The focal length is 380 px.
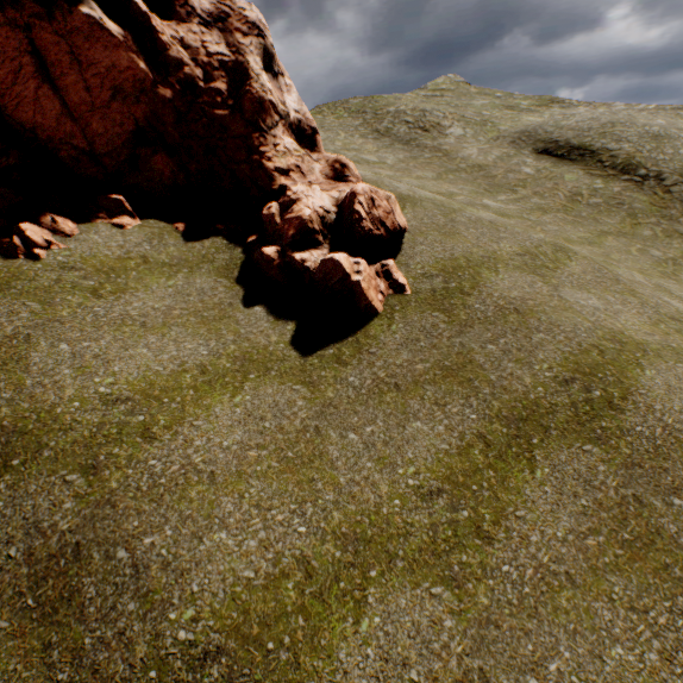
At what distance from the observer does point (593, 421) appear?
18.8 feet

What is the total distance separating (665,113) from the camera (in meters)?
34.2

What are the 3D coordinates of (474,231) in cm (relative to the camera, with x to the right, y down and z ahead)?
(342, -286, 972)

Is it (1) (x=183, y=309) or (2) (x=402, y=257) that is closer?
(1) (x=183, y=309)

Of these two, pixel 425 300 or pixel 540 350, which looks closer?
pixel 540 350

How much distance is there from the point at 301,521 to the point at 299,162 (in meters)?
7.83

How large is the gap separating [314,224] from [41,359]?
4.99m

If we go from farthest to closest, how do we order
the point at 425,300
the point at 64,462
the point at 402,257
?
the point at 402,257, the point at 425,300, the point at 64,462

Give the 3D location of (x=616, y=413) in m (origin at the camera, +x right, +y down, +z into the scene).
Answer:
(4.20, 1.08, 5.80)

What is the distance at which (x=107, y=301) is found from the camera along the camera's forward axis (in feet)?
21.8

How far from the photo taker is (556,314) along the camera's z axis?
7.45 m

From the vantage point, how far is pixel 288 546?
446 centimetres

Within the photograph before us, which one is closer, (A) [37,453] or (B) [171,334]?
(A) [37,453]

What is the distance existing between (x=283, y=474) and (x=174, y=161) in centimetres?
762

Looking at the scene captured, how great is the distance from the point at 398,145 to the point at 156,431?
26.9 metres

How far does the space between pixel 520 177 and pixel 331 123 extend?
16839mm

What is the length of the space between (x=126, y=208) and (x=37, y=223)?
1614 mm

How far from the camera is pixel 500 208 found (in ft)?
61.2

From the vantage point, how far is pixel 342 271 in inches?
265

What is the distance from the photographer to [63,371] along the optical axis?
5.47m

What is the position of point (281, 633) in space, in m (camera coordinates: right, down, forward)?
(-0.61, 2.96, 3.95)

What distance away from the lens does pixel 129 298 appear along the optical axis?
686 centimetres

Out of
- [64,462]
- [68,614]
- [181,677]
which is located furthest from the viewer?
[64,462]
